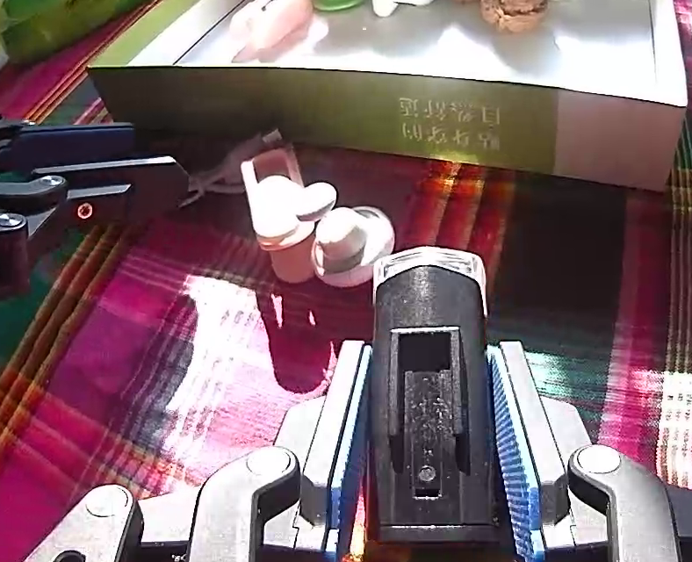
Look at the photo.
**Question:** How far is it from point 683,329 over to point 150,293, in inches? A rough figure will do.
**Answer:** 7 inches.

**Question:** How far is it from point 68,102 over to point 458,507, in inches? A rough figure will do.
**Answer:** 12 inches.

**Question:** How far is it from point 19,107 over to point 313,151, in inches? A rough figure will do.
**Answer:** 10 inches.

**Question:** What is the depth value of point 150,293, in inches? A rough figure will do.
**Answer:** 7 inches.

**Question:** please estimate depth for point 396,236
Report lengths in inches. A rough figure will do.
**Answer:** 7 inches.

**Question:** How far does point 68,102 lie from the point of view of this shot, in inches? A rough figure will do.
**Answer:** 11 inches.

**Question:** From this vantage point, how far off is point 458,507, in inches? A rough figure will do.
**Answer:** 4 inches.

**Question:** What distance separates point 683,329 from the camera, in inches? A rough figure will do.
**Answer:** 5 inches.

